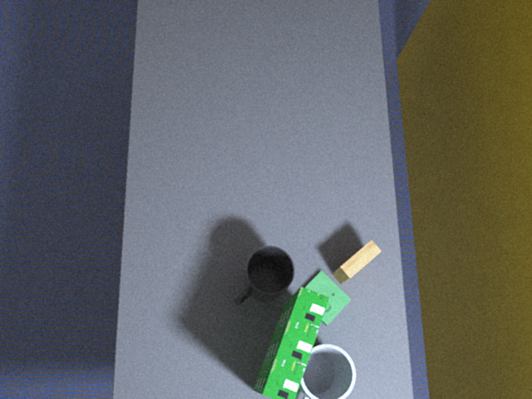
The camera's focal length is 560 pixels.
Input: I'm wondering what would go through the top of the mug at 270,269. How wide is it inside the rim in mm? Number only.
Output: 80
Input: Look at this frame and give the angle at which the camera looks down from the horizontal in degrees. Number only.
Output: 72
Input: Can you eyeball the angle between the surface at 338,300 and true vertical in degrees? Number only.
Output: 90
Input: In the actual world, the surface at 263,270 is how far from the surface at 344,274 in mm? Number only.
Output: 156
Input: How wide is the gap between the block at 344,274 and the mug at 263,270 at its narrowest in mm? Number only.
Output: 89
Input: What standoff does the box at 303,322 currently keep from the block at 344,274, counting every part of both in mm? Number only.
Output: 86
